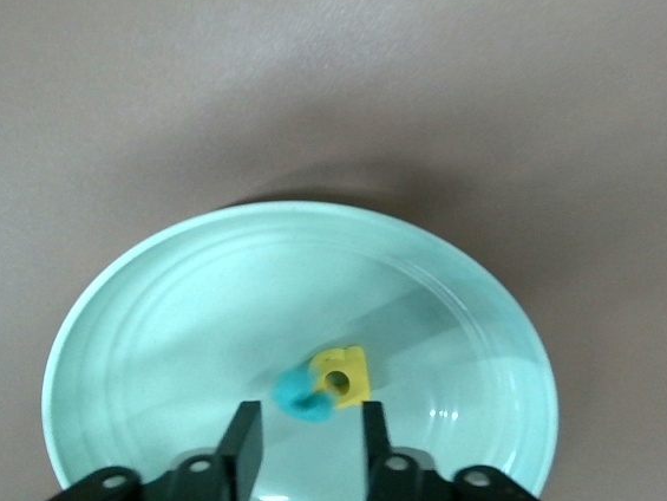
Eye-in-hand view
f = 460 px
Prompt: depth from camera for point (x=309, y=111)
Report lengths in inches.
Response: 6.4in

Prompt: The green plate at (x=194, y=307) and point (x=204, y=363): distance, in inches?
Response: 1.0in

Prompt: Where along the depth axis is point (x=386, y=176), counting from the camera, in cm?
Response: 17.0cm

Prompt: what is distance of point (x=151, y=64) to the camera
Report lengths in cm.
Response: 15.8cm

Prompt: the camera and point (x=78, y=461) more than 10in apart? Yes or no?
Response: No

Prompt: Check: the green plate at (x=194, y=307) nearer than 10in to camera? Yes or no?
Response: Yes

